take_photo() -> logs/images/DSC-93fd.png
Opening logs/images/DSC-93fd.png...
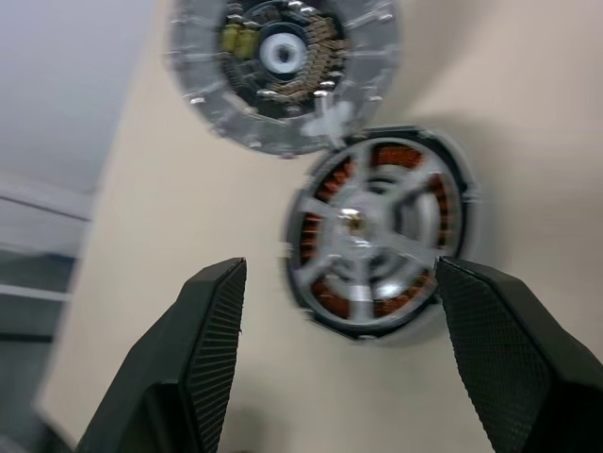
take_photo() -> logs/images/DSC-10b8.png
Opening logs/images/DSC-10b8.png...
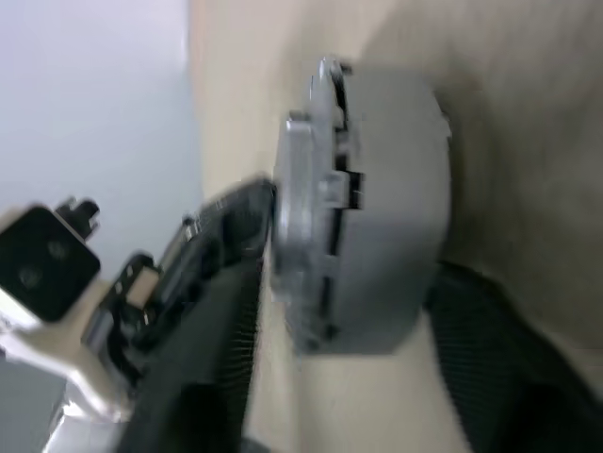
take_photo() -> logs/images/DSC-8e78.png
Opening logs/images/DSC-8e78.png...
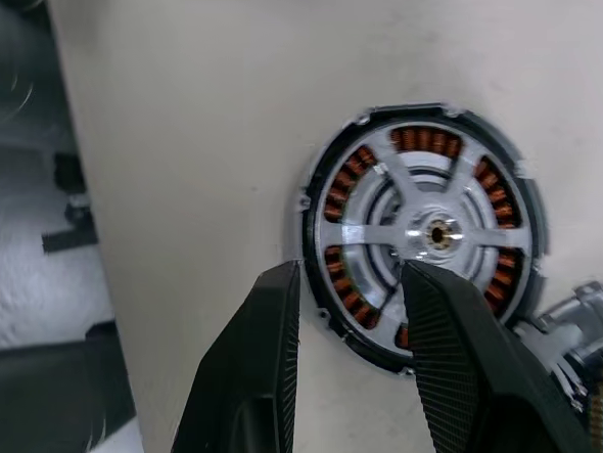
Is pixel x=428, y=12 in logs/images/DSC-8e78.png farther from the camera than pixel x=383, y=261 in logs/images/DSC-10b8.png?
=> Yes
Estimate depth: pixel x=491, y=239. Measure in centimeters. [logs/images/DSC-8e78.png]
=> 13.7
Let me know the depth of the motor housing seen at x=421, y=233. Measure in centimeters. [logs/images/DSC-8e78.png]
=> 13.2
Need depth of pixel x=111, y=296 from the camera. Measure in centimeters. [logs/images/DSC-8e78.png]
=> 13.7
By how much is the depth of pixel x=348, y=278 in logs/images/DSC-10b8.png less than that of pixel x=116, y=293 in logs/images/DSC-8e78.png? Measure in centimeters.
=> 5.0
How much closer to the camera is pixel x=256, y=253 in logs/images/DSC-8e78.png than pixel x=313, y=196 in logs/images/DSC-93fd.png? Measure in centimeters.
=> 4.3
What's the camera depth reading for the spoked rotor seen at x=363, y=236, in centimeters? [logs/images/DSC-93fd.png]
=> 15.8
